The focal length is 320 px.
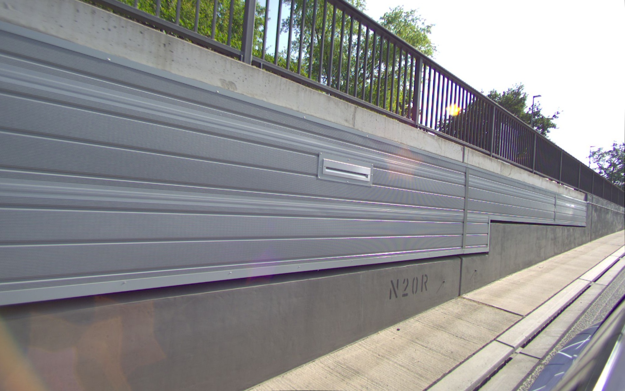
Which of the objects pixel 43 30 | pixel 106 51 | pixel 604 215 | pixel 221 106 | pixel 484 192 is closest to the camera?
pixel 43 30

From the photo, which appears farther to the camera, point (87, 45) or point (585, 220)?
point (585, 220)

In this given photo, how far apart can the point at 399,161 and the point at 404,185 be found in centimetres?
26

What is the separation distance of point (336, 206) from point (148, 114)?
1669mm

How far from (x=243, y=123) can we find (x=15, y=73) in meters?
1.21

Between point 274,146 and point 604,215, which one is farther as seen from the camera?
point 604,215

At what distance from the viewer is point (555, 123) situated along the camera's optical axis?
128 ft

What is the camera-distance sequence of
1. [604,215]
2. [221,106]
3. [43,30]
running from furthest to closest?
[604,215]
[221,106]
[43,30]

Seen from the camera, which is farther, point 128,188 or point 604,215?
point 604,215

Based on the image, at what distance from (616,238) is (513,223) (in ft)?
31.9

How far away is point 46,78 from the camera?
1.59 metres

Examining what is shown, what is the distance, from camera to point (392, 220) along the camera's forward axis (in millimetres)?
3446

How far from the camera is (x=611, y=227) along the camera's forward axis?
44.0 ft

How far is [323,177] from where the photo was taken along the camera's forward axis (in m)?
2.84

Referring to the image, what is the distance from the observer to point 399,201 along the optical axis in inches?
140

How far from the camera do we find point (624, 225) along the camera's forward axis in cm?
1604

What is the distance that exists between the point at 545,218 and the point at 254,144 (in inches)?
296

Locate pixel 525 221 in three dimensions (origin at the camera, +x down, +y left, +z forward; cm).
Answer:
(56, -424, 630)

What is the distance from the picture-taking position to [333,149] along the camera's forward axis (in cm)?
292

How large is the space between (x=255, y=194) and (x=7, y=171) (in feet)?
4.40

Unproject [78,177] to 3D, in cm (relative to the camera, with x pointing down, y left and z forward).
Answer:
(-7, 119, 167)

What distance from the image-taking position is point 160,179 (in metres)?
1.95

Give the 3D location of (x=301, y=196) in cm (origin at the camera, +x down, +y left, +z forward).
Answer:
(4, 6, 264)
